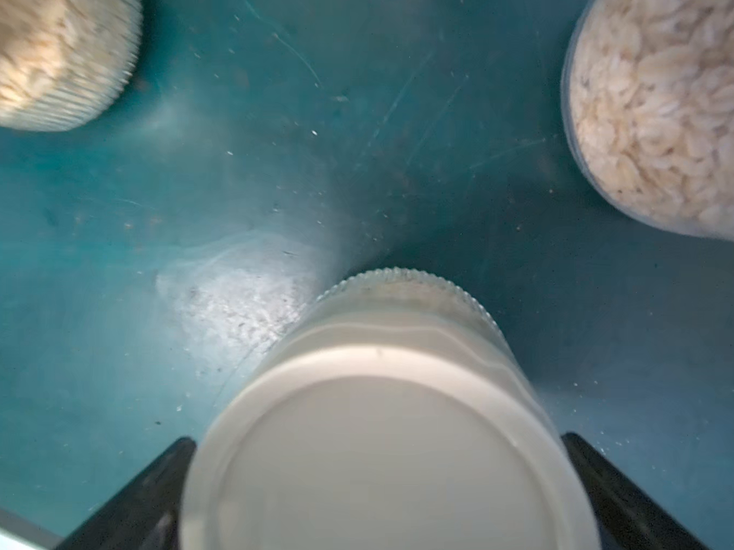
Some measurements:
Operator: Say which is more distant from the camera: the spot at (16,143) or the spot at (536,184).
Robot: spot at (16,143)
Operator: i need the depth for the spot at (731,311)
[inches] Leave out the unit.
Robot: 5.0
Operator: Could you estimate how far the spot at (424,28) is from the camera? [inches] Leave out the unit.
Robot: 4.8
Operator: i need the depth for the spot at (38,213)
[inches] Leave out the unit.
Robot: 6.0
